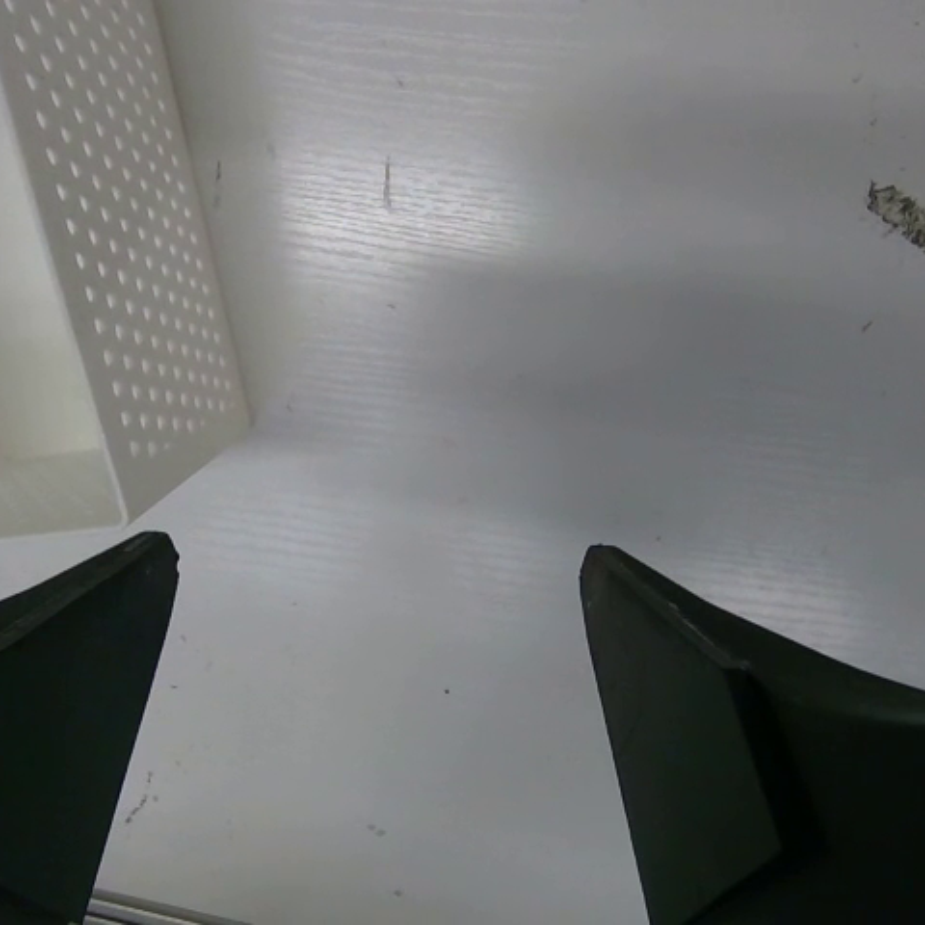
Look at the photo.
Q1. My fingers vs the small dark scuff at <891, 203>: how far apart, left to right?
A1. right: 16.4 cm

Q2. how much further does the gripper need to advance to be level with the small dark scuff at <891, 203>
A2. approximately 14.3 cm

